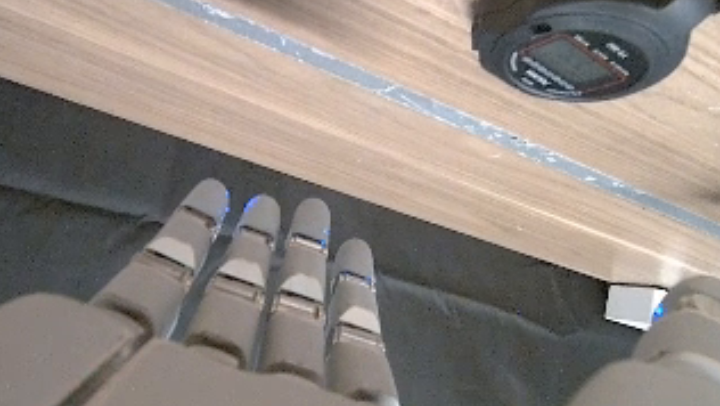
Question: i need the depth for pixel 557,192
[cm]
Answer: 38.8

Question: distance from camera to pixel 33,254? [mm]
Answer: 429

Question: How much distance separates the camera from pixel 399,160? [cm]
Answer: 39.8

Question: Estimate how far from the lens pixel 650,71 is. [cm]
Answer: 17.8

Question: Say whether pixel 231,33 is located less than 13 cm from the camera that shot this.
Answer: no

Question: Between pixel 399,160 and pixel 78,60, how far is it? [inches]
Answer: 9.3

